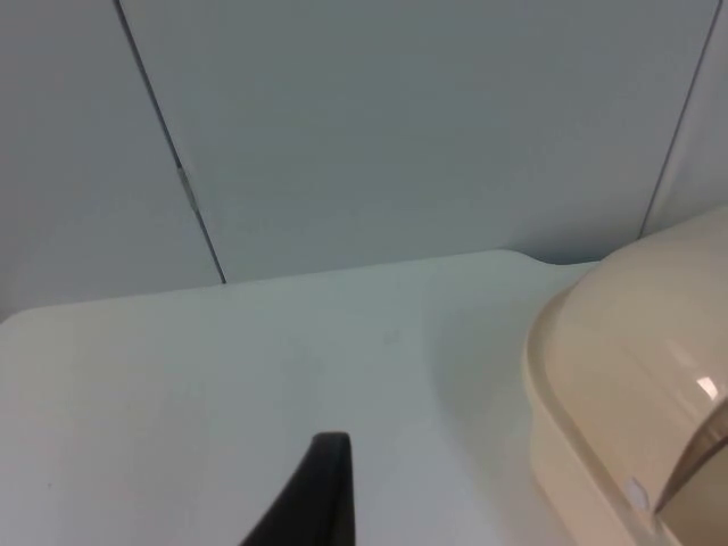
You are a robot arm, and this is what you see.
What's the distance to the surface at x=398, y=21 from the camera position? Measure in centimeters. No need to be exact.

about 46 cm

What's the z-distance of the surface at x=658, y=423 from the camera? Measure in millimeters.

about 331 mm

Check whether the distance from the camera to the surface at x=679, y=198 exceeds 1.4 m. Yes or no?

no

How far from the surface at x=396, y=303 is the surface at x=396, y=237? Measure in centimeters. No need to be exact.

about 6 cm

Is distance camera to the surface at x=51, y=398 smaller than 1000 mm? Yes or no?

yes

